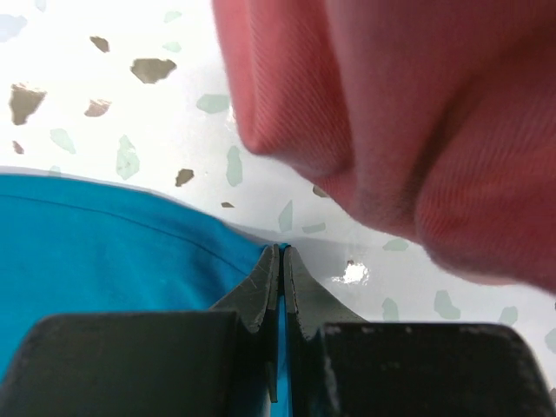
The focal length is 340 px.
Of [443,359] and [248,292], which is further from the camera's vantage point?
[248,292]

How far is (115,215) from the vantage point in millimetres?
158

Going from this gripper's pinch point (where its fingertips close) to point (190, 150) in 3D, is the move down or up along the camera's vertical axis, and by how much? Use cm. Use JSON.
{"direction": "up", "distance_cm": 4.6}

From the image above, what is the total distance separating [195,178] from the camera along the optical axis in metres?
0.156

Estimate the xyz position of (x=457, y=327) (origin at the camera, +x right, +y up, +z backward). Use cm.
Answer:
(1.7, -1.1, -3.3)

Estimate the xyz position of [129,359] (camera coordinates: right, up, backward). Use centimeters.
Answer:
(-1.4, -1.3, -3.1)

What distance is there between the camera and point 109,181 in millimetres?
158

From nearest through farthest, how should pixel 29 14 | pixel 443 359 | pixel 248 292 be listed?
pixel 443 359, pixel 248 292, pixel 29 14

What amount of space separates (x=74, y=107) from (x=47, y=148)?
24mm

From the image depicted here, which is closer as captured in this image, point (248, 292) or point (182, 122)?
point (248, 292)

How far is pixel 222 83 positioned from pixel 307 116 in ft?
0.364

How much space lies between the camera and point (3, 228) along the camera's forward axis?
0.156 metres

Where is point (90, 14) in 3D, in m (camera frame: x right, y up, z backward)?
(-0.082, 0.084, -0.142)

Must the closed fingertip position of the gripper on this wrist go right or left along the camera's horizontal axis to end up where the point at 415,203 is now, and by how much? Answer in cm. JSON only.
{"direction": "right", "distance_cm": 2.3}

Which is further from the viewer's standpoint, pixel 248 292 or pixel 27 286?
pixel 27 286

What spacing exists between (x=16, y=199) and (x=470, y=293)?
8.61 inches

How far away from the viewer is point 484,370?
30 millimetres

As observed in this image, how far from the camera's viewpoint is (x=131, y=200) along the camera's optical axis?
0.516 ft

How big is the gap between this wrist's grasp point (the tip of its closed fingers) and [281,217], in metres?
0.019

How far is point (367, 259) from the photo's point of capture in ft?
0.534

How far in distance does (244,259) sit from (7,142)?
4.78 inches

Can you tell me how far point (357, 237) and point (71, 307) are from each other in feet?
0.460

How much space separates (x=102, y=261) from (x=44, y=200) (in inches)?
1.50

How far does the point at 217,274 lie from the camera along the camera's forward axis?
0.161 metres

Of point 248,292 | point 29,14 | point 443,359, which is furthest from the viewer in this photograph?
point 29,14

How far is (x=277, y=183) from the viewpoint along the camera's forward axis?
0.511 feet

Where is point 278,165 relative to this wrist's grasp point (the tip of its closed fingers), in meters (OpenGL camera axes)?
(-0.002, 0.040, -0.005)
